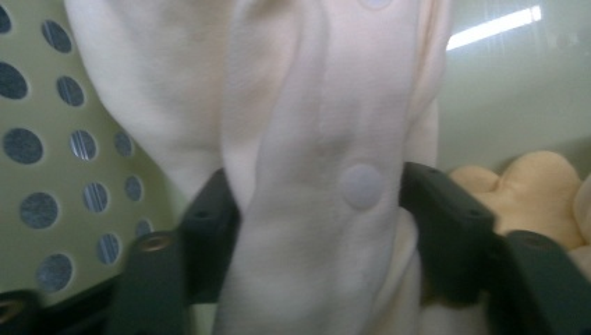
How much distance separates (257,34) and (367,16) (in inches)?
1.22

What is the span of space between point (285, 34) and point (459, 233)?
6.9 cm

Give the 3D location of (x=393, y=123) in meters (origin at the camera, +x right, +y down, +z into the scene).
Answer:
(0.026, -0.012, 0.082)

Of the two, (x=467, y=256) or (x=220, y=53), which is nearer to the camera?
(x=467, y=256)

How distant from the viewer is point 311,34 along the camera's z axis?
8.1 cm

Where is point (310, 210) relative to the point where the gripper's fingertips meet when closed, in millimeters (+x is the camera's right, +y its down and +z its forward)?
(-6, 3, -42)

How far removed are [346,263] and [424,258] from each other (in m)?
0.03

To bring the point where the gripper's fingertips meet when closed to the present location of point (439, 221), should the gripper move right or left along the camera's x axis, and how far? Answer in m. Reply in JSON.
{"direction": "right", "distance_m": 0.028}

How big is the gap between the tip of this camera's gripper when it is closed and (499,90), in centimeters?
7.9

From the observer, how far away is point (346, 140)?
0.251 ft

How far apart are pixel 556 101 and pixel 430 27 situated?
6.5 centimetres

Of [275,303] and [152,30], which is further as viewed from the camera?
[152,30]

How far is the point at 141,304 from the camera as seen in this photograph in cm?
5.2

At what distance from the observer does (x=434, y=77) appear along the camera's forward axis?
92 millimetres

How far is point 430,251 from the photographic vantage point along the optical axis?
82 millimetres

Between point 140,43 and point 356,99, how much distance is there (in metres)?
0.07

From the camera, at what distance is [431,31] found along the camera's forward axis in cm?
9.1

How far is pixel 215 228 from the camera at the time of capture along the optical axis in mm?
74

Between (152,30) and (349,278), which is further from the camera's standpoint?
(152,30)

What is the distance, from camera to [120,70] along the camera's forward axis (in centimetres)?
9.6

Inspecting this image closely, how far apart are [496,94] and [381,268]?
89 millimetres

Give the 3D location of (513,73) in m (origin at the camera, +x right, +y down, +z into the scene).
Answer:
(0.084, -0.036, 0.115)

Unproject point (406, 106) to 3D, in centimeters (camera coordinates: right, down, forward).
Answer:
(3.1, -1.7, 8.4)

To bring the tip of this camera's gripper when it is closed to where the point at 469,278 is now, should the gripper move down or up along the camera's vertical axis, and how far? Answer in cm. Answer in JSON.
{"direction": "down", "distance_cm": 2.0}

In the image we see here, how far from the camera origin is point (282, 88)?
0.08 m
